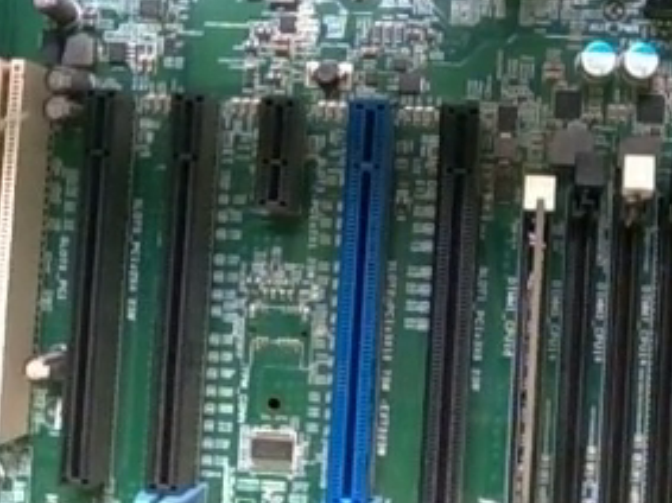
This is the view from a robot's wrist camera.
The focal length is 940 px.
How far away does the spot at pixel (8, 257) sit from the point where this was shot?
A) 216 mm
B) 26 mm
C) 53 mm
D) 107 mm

A

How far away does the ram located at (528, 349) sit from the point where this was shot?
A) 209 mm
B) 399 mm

A

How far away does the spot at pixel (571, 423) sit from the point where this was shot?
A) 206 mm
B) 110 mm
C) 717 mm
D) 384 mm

A

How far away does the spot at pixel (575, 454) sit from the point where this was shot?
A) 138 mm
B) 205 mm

B

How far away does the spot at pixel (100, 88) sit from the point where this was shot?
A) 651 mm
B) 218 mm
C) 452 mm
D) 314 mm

B

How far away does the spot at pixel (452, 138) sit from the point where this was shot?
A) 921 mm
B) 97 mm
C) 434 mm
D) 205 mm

D

